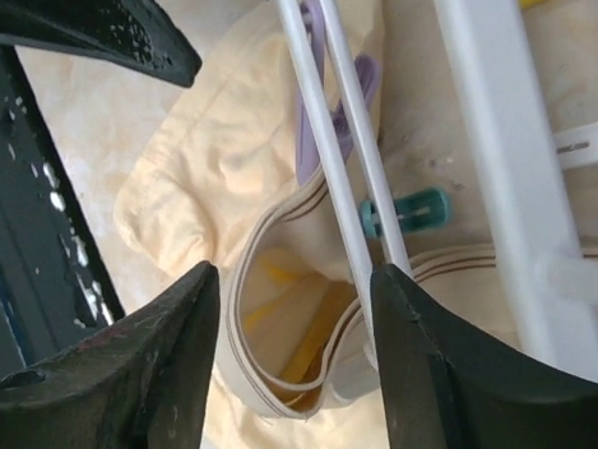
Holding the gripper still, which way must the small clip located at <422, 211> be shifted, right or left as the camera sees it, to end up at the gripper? Left.
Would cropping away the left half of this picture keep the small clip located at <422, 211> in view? Yes.
